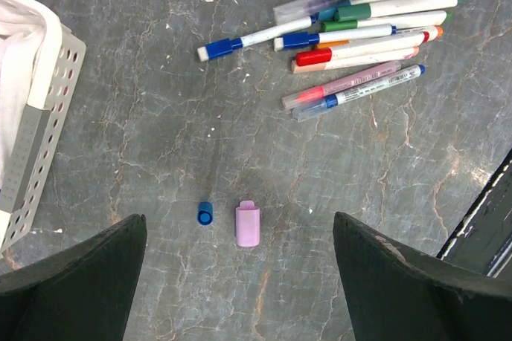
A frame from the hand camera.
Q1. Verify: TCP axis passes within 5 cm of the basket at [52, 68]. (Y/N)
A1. N

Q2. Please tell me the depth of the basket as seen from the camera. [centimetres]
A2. 21.3 cm

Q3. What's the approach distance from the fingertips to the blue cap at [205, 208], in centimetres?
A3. 9.6 cm

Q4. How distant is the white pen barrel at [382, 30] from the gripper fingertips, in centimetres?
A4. 24.7 cm

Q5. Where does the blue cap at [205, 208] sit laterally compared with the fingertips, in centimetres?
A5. 3.3 cm left

